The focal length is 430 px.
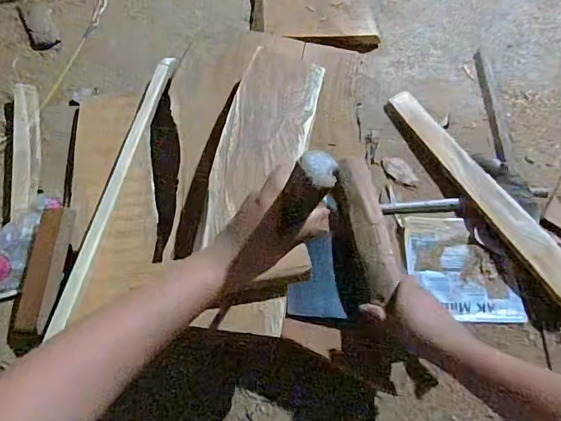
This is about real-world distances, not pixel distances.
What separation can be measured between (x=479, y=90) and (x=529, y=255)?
0.340 m

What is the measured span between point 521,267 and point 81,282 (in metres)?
0.659

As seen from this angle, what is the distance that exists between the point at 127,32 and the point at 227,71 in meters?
0.283

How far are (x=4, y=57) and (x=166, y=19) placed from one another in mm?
337

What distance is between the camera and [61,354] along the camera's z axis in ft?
1.001

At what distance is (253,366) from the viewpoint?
63.5 centimetres

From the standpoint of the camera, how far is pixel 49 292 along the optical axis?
24.40 inches

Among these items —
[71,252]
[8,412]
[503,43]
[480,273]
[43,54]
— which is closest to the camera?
[8,412]

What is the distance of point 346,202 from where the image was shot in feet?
2.121

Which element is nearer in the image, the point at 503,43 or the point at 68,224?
the point at 68,224

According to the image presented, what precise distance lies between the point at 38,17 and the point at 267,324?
0.793 metres

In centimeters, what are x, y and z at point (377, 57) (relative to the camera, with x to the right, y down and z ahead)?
(19.5, -31.6, 86.6)

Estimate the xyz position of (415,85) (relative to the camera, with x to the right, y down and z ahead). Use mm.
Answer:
(264, -252, 852)

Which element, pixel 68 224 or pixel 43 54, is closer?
pixel 68 224

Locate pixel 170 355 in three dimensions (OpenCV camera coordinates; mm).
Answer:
(-163, 207, 629)

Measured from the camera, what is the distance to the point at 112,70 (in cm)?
80.8

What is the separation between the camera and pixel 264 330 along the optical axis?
0.525m

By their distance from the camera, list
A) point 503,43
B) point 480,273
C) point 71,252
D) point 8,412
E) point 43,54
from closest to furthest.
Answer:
1. point 8,412
2. point 71,252
3. point 480,273
4. point 43,54
5. point 503,43

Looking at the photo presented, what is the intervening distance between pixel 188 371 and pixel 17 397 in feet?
1.207

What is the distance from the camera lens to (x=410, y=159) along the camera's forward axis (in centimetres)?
78.2

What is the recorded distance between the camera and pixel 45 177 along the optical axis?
71.3 centimetres

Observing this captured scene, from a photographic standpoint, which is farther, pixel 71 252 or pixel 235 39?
pixel 235 39

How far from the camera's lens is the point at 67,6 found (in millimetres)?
852
